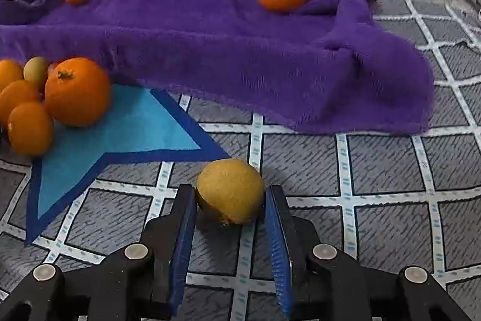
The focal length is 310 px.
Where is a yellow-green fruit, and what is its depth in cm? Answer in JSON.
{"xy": [230, 191], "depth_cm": 10.8}
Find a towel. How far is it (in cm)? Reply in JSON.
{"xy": [173, 17], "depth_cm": 23.1}
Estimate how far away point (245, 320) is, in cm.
9.4
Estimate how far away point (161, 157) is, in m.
0.151
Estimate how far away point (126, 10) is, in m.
0.250
